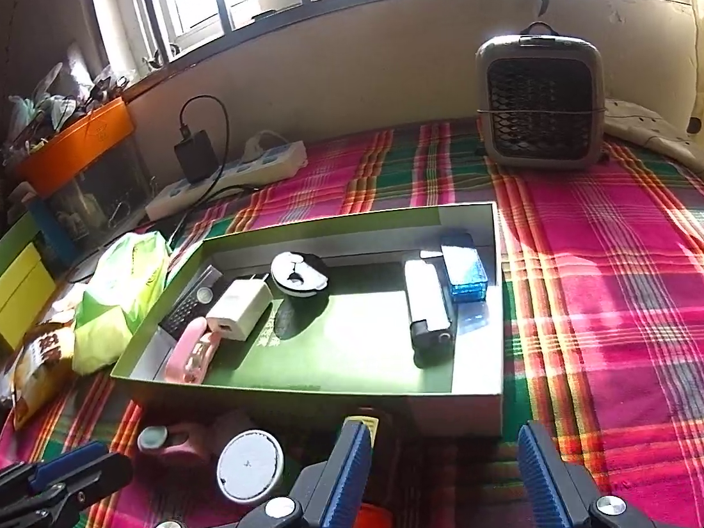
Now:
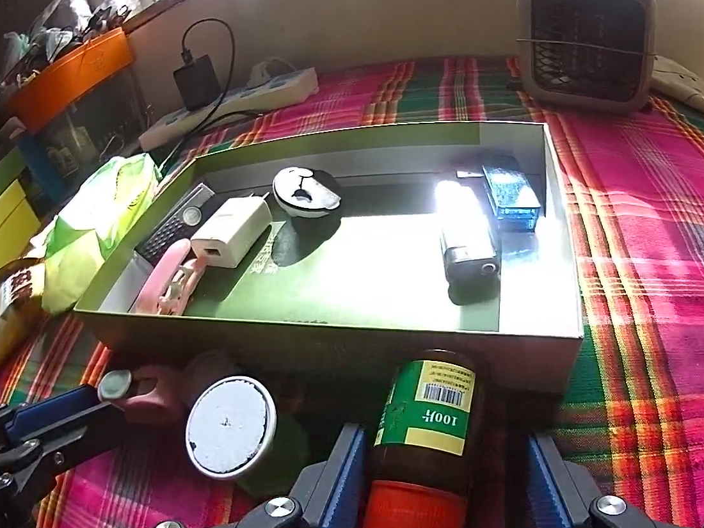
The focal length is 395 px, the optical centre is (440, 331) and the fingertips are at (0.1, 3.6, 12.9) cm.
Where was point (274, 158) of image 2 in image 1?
[270, 242]
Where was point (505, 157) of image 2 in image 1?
[462, 235]
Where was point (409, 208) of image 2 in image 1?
[383, 286]
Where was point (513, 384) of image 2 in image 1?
[459, 431]
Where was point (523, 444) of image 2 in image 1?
[471, 474]
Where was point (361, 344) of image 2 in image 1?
[345, 407]
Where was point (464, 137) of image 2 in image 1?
[427, 219]
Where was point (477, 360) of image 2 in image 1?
[427, 414]
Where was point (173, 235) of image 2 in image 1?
[190, 312]
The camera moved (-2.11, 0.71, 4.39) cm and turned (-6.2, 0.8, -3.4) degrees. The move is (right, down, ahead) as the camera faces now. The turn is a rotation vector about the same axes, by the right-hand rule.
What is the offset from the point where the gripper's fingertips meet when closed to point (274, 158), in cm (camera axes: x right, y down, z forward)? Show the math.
In image 1: (270, 242)
Lens distortion: too large to triangulate
Estimated depth ≈ 22.4 cm
Right of the camera ≈ -10.9 cm
Down from the camera ≈ -11.4 cm
From the fingertips = (right, down, depth) − fingertips = (-10.9, -11.4, 22.4) − (0.1, 3.6, 12.9) = (-11.0, -15.0, 9.5) cm
Between the fingers? no
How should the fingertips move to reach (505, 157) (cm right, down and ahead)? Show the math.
In image 1: (462, 235)
Lens distortion: too large to triangulate
Estimated depth ≈ 20.4 cm
Right of the camera ≈ 3.6 cm
Down from the camera ≈ -9.8 cm
From the fingertips = (right, down, depth) − fingertips = (3.6, -9.8, 20.4) − (0.1, 3.6, 12.9) = (3.5, -13.4, 7.5) cm
Between the fingers? no
